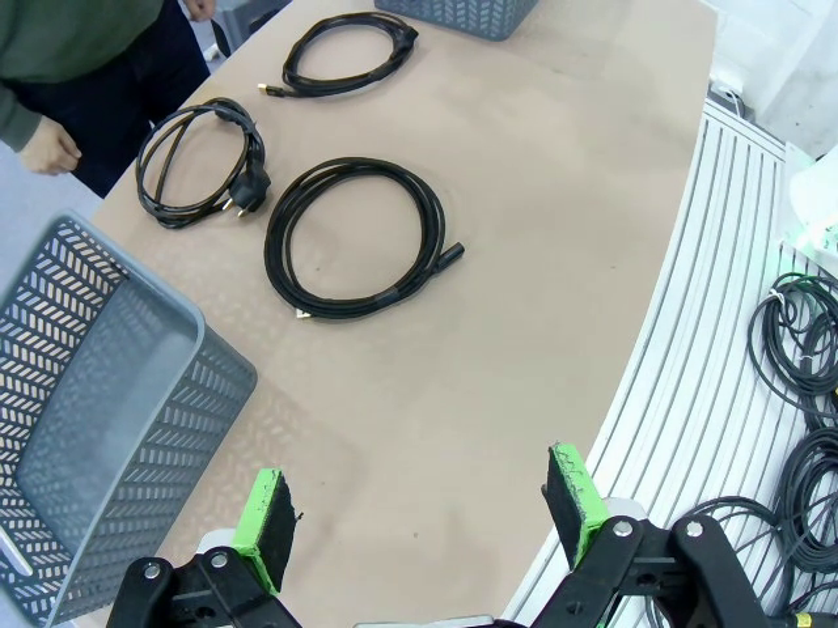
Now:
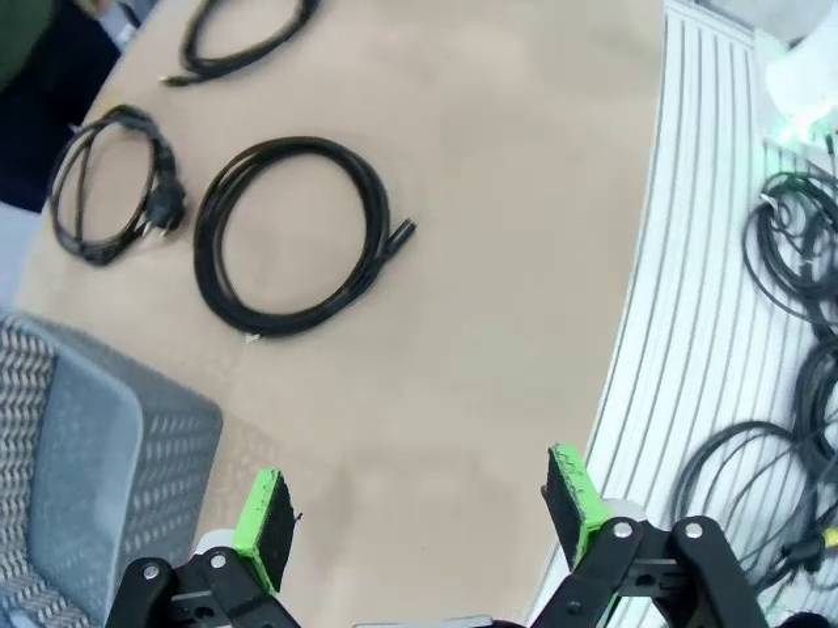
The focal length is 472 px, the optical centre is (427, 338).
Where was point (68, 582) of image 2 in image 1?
[48, 506]
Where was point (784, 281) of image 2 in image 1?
[784, 372]
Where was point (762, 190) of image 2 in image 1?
[773, 286]
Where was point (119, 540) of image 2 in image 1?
[140, 446]
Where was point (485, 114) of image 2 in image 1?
[537, 173]
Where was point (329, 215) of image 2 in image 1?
[391, 228]
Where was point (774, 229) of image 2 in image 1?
[779, 323]
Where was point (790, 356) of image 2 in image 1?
[780, 444]
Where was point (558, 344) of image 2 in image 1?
[570, 372]
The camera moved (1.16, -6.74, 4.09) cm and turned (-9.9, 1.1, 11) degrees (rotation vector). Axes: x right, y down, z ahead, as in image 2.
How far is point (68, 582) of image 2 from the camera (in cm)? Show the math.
Match in image 1: (48, 506)
Lens distortion: too large to triangulate
Estimated depth ≈ 34.5 cm
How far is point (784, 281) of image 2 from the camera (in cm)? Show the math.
Match in image 1: (784, 372)
Lens distortion: too large to triangulate
Estimated depth ≈ 50.8 cm
